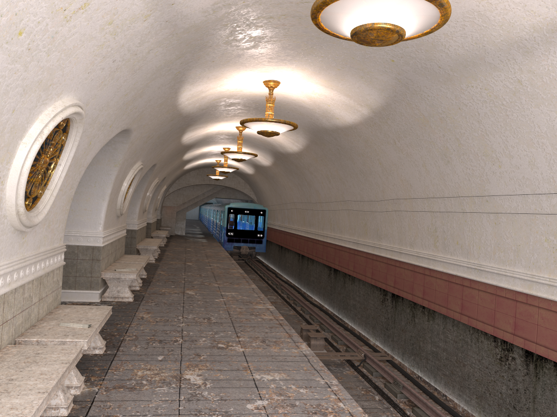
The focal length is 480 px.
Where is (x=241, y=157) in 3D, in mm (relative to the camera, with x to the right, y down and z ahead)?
(-990, -1366, 12819)

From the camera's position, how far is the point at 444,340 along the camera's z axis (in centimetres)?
790

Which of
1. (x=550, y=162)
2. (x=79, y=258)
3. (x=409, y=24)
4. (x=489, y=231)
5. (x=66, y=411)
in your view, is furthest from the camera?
(x=79, y=258)

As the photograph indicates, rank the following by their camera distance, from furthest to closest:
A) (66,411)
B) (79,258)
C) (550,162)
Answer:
1. (79,258)
2. (550,162)
3. (66,411)

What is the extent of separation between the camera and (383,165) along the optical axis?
30.5 ft

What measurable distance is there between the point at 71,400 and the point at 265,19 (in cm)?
432

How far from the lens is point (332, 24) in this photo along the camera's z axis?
11.8ft

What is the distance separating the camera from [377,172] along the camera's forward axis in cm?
975

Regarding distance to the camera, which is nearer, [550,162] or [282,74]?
[550,162]

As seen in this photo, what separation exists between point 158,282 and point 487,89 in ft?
26.7

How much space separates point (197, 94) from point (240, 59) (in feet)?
5.28

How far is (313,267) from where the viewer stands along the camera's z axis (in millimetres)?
16166

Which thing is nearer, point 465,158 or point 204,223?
point 465,158

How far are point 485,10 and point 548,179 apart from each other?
6.83 feet

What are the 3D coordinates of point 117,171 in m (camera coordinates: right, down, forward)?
(-2.76, -0.64, 8.27)

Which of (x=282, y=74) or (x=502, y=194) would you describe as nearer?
(x=502, y=194)

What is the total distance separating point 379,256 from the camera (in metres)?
10.5

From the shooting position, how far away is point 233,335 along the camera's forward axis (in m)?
6.78

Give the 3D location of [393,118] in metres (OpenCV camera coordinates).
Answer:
(1.82, -1.44, 7.69)

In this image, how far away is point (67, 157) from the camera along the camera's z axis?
4680 mm

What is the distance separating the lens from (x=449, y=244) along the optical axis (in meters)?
7.70

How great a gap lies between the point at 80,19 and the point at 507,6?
11.5 ft

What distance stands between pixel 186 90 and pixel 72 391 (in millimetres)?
4755
